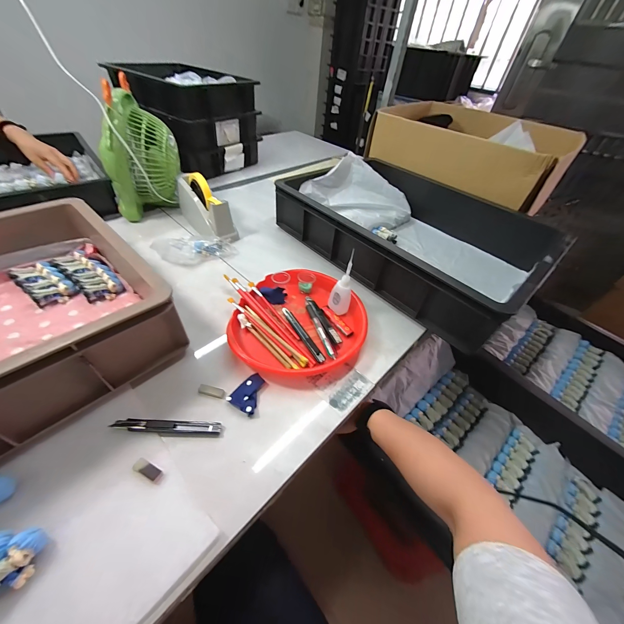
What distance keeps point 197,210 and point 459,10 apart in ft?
7.961

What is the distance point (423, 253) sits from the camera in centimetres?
69.3

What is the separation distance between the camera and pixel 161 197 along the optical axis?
696mm

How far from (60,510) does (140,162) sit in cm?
66.5

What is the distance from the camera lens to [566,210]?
149.7 centimetres

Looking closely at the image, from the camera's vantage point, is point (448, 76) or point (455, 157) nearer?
point (455, 157)

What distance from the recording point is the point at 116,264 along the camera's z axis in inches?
19.85

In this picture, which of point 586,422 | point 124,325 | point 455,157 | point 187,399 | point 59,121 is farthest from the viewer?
point 59,121

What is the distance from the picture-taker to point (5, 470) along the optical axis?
0.305 m

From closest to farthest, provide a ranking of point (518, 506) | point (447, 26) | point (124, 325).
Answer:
point (124, 325) < point (518, 506) < point (447, 26)

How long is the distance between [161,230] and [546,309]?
1.217 meters

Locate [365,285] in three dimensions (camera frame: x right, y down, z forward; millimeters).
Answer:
(115, -56, 574)

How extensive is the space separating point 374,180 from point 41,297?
0.835 m

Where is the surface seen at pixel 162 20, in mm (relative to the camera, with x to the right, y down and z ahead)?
(-849, -1654, 1512)

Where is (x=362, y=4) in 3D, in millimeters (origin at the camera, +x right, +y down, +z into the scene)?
(331, -2001, 1734)

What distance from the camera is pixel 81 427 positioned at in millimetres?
346

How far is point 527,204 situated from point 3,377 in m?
0.983

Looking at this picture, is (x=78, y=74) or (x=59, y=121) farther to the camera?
(x=78, y=74)

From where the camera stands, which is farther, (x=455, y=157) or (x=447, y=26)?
(x=447, y=26)

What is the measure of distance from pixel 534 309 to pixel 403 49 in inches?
37.83

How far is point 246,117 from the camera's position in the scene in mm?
912

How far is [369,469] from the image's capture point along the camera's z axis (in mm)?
928

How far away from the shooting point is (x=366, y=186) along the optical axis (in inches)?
31.12
